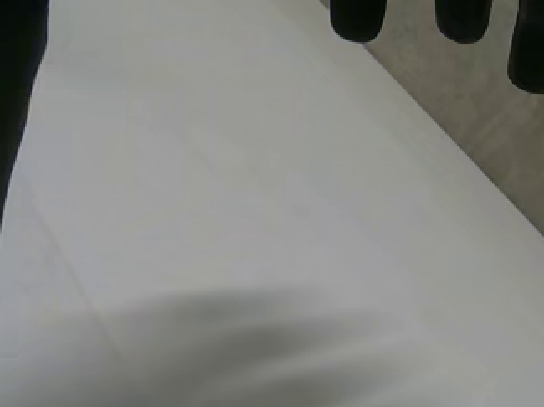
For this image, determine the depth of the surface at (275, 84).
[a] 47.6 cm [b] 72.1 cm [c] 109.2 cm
a
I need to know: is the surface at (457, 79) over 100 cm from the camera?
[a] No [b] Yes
a
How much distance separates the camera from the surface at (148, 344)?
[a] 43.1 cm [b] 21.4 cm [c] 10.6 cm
b
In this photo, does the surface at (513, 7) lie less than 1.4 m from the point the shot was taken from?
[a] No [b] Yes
b
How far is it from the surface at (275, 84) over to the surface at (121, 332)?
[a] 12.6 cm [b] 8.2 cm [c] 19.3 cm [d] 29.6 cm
d
